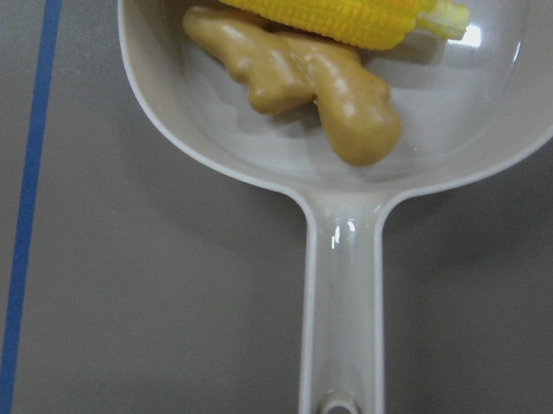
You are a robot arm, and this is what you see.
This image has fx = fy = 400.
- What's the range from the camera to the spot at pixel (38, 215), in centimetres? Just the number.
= 24.2
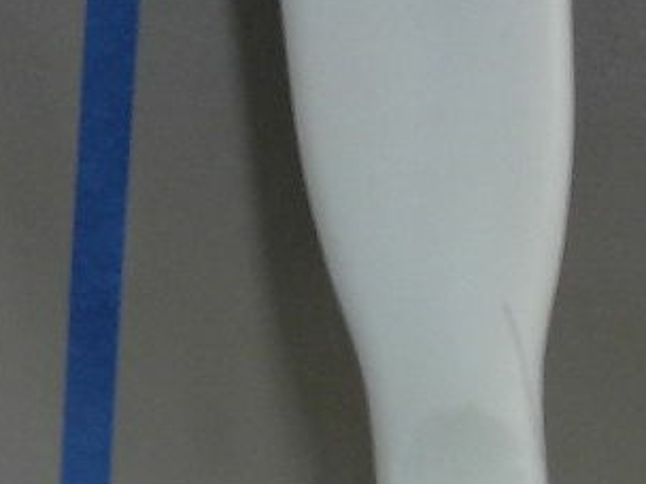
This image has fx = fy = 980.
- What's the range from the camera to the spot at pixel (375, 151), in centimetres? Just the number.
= 16.5
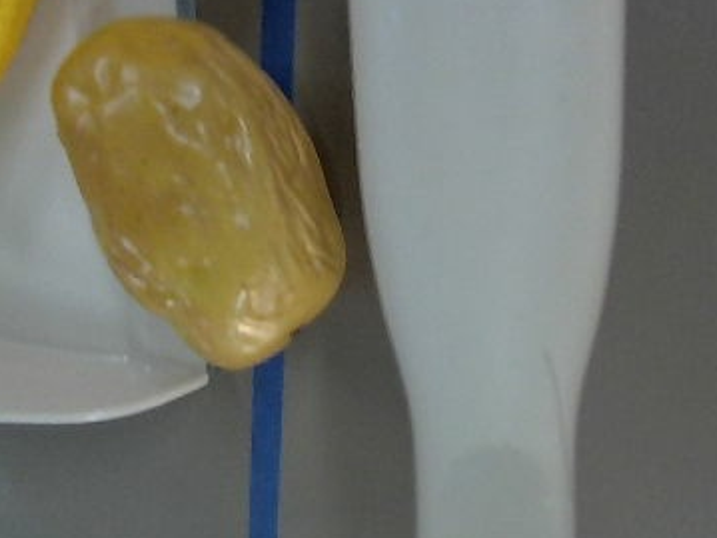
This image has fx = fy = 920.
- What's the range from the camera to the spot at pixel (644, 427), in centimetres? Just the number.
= 25.5
